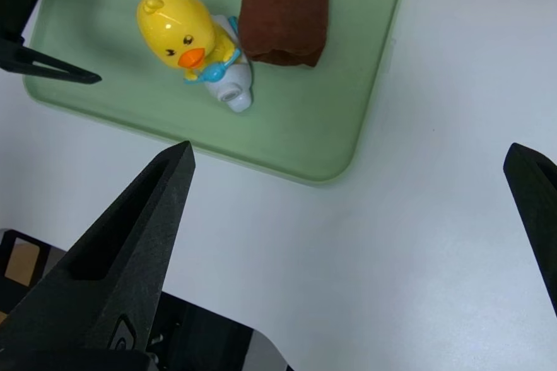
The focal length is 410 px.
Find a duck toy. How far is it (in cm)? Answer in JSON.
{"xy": [190, 37], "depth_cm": 29.4}
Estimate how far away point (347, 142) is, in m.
0.362
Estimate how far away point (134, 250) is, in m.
0.080
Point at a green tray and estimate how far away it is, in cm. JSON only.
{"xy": [291, 136], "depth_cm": 37.5}
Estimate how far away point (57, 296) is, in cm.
6.9
